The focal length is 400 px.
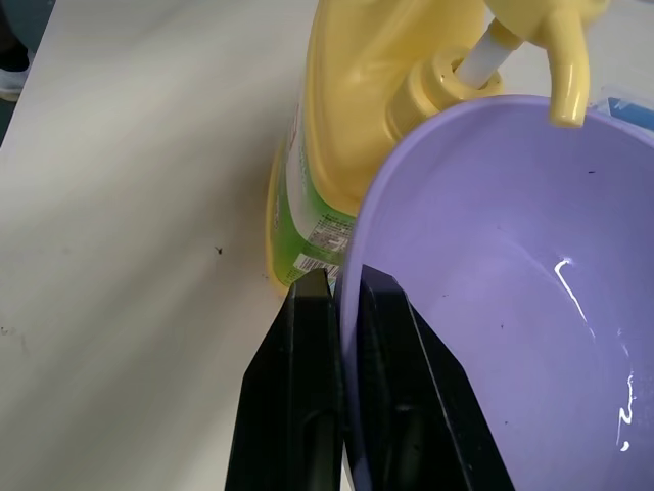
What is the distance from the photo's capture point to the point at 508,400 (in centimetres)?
12.6

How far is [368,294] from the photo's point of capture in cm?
7.4

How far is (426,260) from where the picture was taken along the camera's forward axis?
0.423 feet

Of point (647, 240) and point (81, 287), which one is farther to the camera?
point (81, 287)

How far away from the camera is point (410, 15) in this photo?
0.390 ft

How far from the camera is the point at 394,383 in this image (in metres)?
0.061

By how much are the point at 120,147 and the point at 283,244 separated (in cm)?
14.2

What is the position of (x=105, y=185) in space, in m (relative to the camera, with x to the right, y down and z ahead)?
(-0.128, -0.035, 0.238)

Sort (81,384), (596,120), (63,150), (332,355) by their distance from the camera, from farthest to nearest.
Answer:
(63,150), (81,384), (596,120), (332,355)

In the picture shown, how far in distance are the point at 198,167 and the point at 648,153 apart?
0.224 m

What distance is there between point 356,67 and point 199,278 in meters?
0.151

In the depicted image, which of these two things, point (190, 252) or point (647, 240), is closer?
point (647, 240)

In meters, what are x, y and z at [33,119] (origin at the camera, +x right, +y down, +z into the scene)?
(-0.178, -0.078, 0.246)

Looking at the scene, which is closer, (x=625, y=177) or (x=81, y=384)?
(x=625, y=177)

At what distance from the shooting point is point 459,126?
105 mm

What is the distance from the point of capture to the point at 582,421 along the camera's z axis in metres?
0.132

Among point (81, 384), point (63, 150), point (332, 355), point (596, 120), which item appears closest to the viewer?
point (332, 355)

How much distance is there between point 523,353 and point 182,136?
23.1 cm

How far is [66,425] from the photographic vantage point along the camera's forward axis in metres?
0.186

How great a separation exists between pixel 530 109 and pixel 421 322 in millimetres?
76

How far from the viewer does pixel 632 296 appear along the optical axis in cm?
14.0

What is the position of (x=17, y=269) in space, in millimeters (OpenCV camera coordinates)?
(-160, 13, 210)

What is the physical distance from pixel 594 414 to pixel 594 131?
9.3 centimetres
